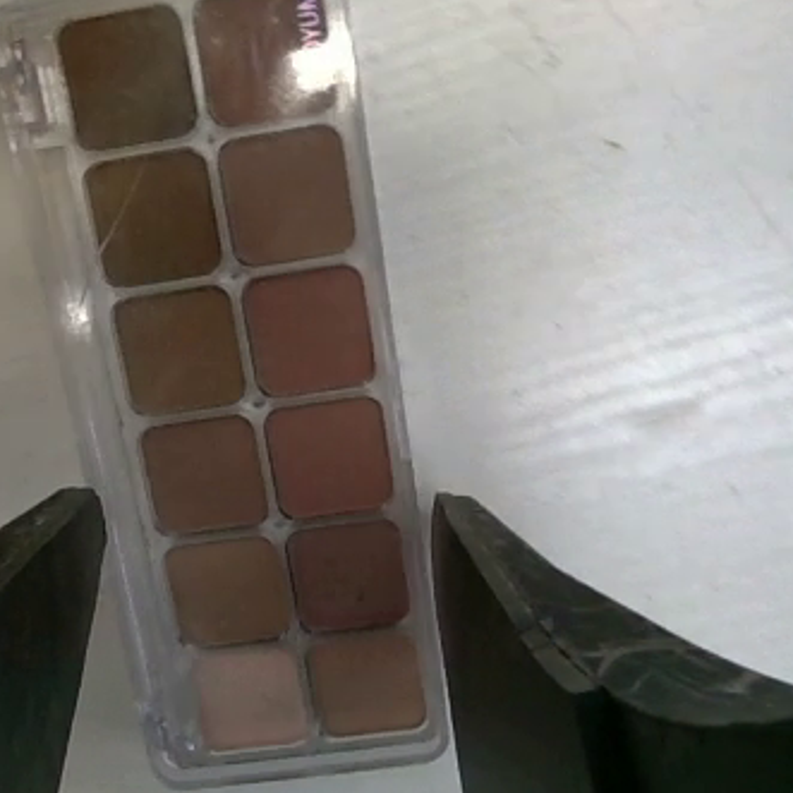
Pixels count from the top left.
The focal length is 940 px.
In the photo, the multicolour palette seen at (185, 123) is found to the left of the gripper.
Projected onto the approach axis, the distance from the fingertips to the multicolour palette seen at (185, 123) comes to 0.040 meters.
